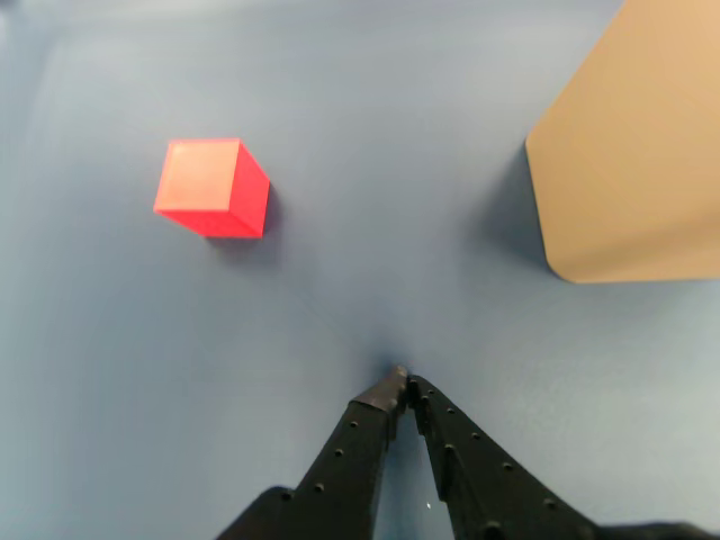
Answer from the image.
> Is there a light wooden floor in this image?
No
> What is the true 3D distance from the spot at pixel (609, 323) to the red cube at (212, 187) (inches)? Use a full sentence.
A straight line from the spot at pixel (609, 323) to the red cube at (212, 187) would be 8.2 inches long.
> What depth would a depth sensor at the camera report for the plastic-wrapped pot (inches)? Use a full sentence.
I don't see the plastic-wrapped pot anywhere in the frame.
